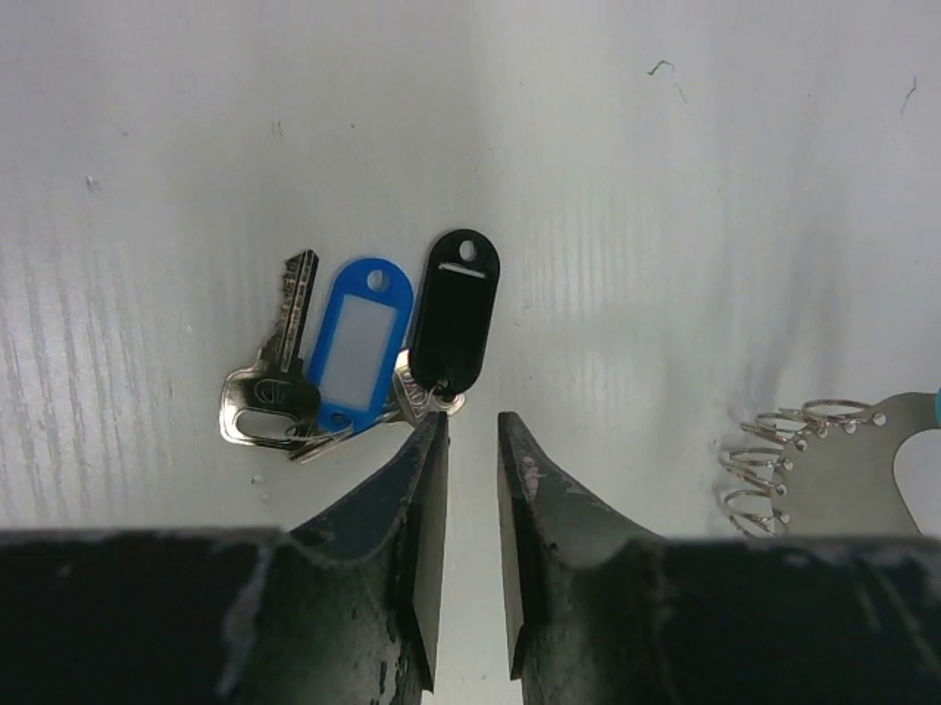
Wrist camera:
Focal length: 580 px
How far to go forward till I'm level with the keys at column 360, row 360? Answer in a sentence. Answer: The forward distance from the fingertips along the tool axis to the keys at column 360, row 360 is 1.8 centimeters.
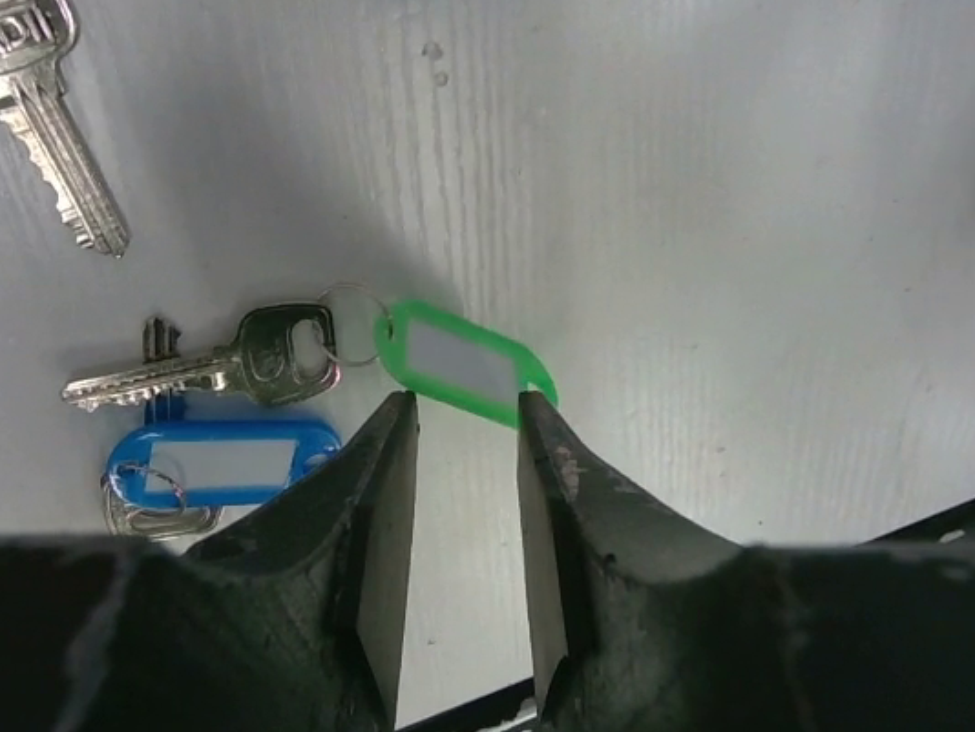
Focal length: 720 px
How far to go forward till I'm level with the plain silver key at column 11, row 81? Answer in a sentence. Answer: The forward distance from the fingertips along the tool axis to the plain silver key at column 11, row 81 is 2.0 centimeters.
